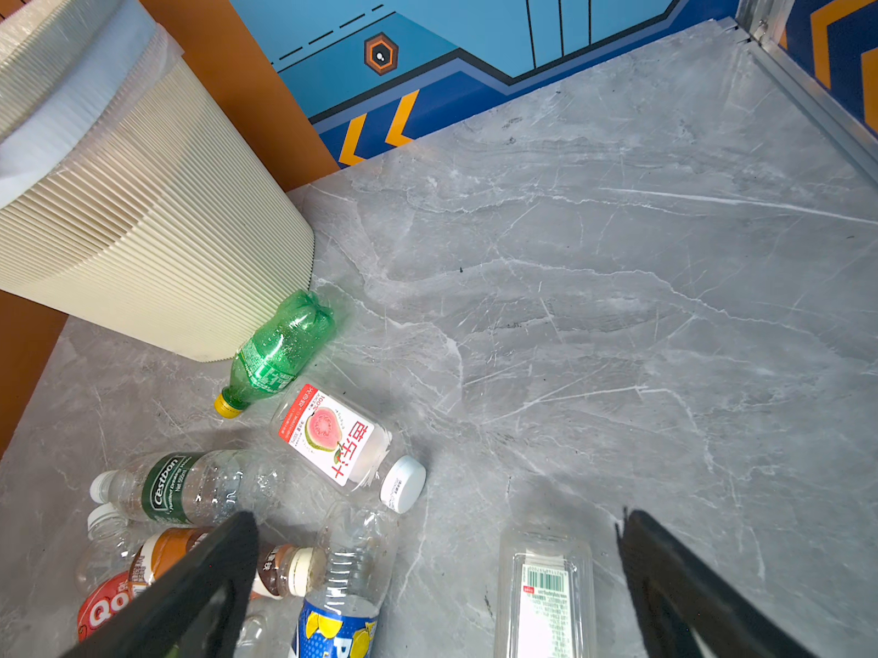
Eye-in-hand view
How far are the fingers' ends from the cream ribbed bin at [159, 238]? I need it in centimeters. approx. 34.7 cm
